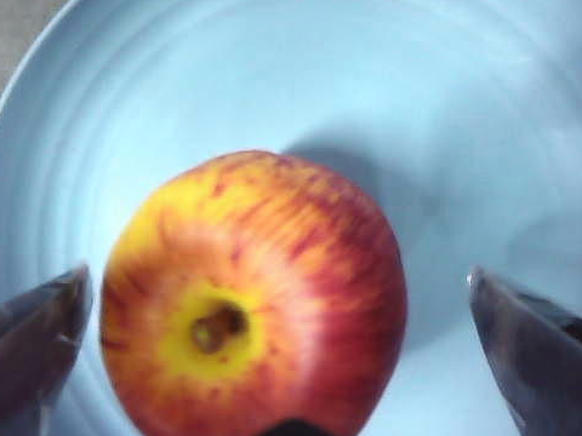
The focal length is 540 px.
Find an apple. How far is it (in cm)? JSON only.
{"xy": [255, 298], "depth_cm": 10.3}
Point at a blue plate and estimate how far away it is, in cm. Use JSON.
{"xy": [381, 38], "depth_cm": 15.9}
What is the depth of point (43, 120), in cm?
16.9
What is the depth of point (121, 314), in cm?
11.2
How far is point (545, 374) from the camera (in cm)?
10.4
